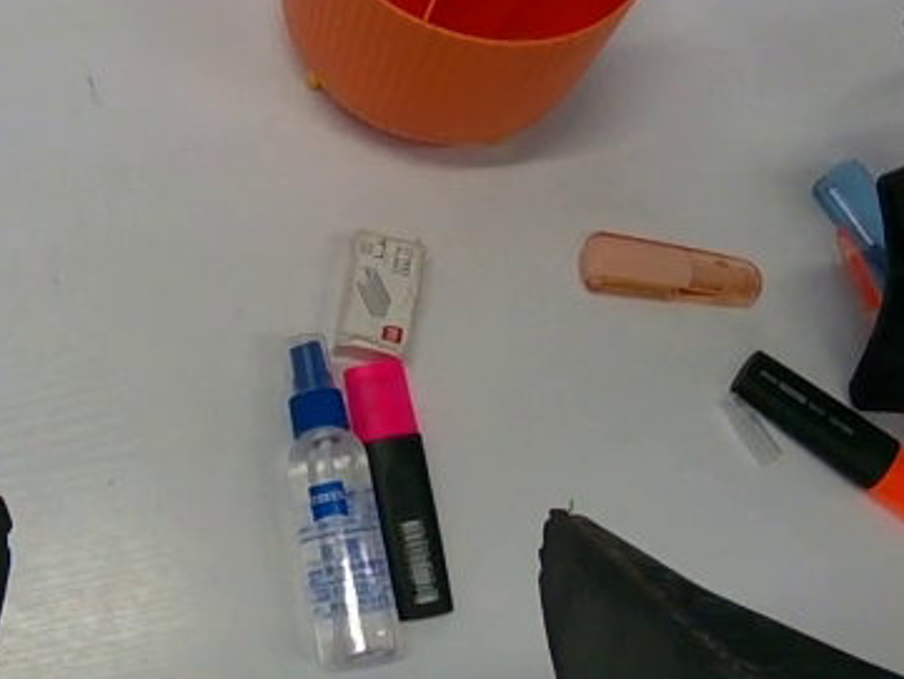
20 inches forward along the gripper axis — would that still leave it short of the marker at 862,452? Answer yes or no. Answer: no
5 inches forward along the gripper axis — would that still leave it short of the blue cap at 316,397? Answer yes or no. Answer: yes
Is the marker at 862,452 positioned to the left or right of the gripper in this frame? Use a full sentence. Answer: To center on the marker at 862,452, the arm must translate right.
